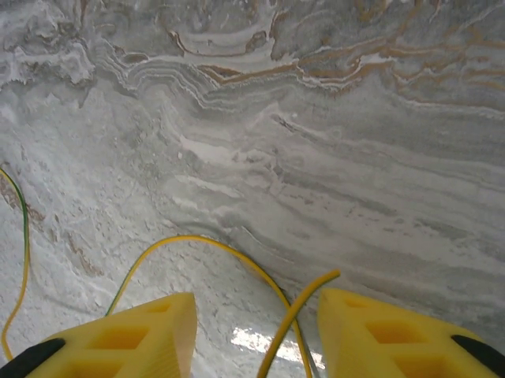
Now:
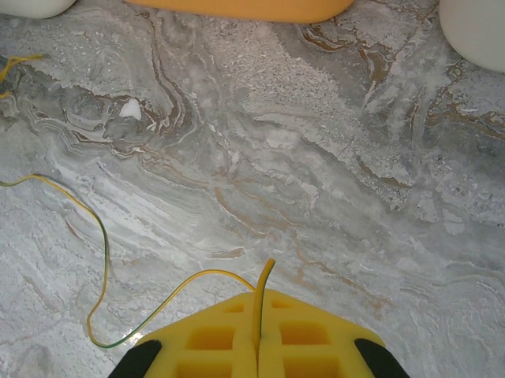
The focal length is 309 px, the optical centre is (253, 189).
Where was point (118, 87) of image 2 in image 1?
out of view
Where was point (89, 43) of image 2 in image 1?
out of view
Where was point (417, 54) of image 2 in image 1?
out of view
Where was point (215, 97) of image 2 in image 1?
out of view
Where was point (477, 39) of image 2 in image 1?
out of view
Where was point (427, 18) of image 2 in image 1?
out of view
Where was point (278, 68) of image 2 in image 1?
out of view
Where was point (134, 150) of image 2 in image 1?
[364, 62]
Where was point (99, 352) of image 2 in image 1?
out of view
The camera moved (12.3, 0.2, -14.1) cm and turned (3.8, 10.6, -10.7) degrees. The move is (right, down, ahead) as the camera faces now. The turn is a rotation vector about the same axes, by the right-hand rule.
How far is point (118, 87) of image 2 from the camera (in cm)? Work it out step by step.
Match in image 1: out of view, so can't triangulate
Depth ~ 26.8 cm
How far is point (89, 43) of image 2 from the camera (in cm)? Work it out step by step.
Match in image 1: out of view, so can't triangulate
Depth ~ 28.4 cm
